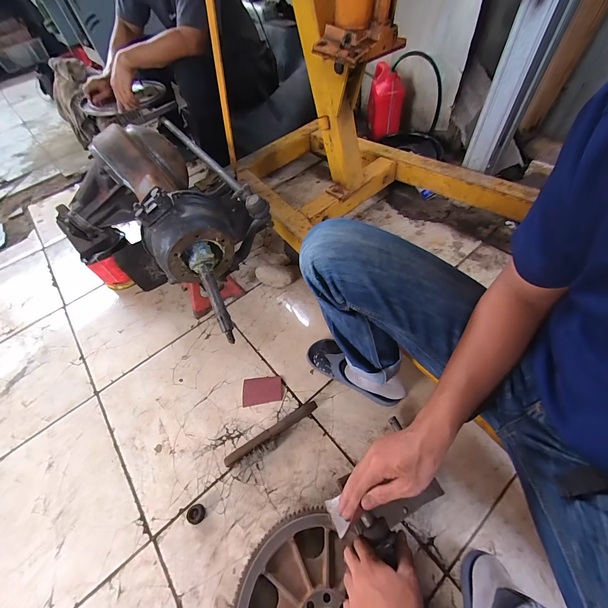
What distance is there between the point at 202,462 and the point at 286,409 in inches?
8.79

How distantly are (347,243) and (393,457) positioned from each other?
0.275 meters

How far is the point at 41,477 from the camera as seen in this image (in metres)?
0.676

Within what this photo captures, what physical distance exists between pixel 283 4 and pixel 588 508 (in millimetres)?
1848

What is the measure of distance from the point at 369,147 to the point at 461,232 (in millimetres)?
447

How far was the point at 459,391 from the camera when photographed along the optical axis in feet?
1.210

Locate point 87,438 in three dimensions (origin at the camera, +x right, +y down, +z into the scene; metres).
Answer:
(-0.541, 0.337, 0.715)

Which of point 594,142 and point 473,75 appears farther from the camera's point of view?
point 473,75

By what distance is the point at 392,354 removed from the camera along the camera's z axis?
0.551 meters

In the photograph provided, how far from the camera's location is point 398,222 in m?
1.058

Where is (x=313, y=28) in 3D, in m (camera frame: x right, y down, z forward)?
(0.021, -0.601, 0.623)

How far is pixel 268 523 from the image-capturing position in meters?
0.583

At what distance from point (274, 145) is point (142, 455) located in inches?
45.14

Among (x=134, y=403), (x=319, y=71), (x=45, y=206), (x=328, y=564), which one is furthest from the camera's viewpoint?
(x=45, y=206)

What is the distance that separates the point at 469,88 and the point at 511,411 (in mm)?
1242

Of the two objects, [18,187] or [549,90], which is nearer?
[549,90]

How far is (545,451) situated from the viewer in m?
0.361

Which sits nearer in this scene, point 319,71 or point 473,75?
point 319,71

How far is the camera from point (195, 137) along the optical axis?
144.3cm

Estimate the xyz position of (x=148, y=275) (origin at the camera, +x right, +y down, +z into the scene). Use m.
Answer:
(-0.509, -0.092, 0.937)

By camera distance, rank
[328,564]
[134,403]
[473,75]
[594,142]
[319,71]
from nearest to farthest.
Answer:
[594,142]
[328,564]
[319,71]
[134,403]
[473,75]

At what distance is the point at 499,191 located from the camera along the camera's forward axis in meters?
0.832

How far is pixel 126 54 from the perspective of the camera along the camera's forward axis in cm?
86.2
